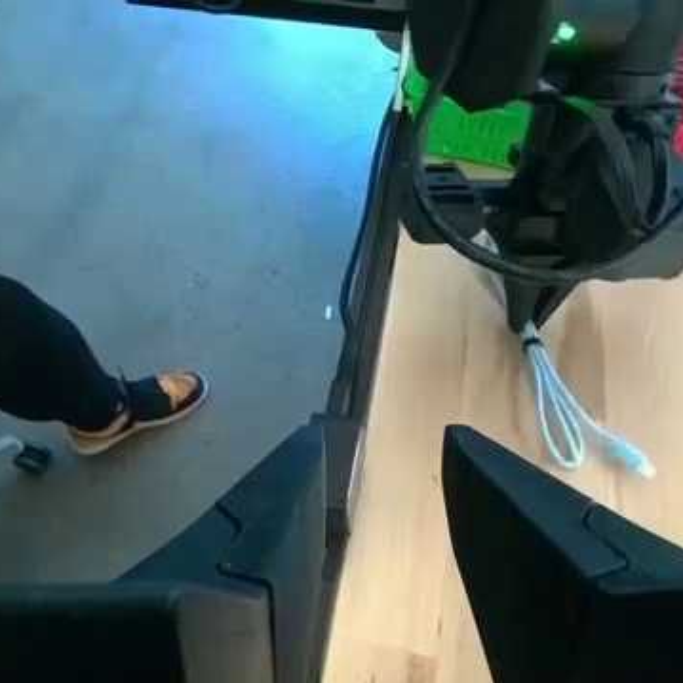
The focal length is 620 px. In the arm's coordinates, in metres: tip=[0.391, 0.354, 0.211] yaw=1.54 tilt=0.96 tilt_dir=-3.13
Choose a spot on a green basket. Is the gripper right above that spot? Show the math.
Green basket: pixel (467, 136)
Spot straight below the gripper: (379, 645)
Offset right in the picture ~ 0.073 m
Offset up in the picture ~ 0.323 m
Picture right, in the arm's axes = (cos(yaw), sin(yaw)) = (cos(1.54), sin(1.54)) = (0.031, 1.000)
Picture up, in the arm's axes = (-sin(yaw), cos(yaw)) = (-1.000, 0.031)
Move = offset right * picture right + offset up * picture up = 0.073 * (0.031, 1.000) + 0.323 * (-1.000, 0.031) = (-0.321, 0.083) m
Target = tip + move = (0.391, 0.354) + (-0.321, 0.083) = (0.070, 0.437) m
Length of the move = sqrt((-0.321)**2 + 0.083**2) = 0.332 m
Lined up (within 0.02 m)? 0.332 >= 0.02, so no
